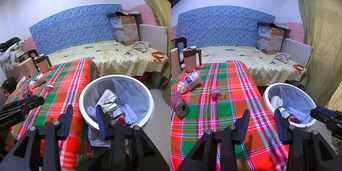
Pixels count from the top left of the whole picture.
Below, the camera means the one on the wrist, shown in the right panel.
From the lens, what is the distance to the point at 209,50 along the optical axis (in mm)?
1014

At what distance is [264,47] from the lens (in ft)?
4.305

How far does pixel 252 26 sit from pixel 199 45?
40.49 inches

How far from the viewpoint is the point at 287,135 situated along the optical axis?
0.065 m

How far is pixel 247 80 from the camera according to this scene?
0.358m

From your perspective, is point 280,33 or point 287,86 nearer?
point 287,86

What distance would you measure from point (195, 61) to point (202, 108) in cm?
31.2

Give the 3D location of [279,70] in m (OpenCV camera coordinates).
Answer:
(0.229, -0.151, 0.793)

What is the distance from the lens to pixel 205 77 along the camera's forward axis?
323 mm

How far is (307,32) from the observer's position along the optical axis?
0.855 m

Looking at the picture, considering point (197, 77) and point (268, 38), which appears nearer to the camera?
point (197, 77)

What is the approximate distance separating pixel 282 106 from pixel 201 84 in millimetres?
418

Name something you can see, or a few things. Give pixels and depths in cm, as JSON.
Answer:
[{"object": "table", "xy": [239, 84], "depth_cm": 32.4}]

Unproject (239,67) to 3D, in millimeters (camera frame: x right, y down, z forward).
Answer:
(-101, -102, 458)

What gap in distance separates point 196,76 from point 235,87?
16.4 cm

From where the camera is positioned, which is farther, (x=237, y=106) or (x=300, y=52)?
(x=300, y=52)

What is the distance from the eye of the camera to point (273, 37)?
1142 mm

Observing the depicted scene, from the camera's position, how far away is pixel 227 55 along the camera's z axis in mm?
928
